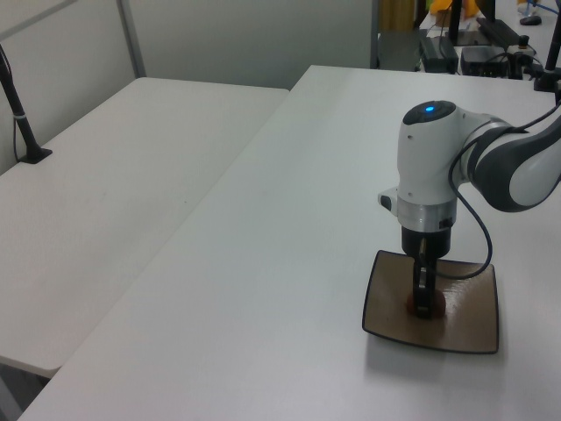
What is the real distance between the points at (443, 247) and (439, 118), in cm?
21.0
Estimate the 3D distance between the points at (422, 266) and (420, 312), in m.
0.100
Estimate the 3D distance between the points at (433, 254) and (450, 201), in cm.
9.3
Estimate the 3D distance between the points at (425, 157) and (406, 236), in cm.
14.7
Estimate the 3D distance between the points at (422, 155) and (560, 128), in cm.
17.0
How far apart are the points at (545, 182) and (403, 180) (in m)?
0.188
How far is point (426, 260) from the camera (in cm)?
82.3
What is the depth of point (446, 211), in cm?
77.8
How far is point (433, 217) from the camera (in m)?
0.778
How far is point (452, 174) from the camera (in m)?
0.753
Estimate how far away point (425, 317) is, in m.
0.886
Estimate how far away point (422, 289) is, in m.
0.818
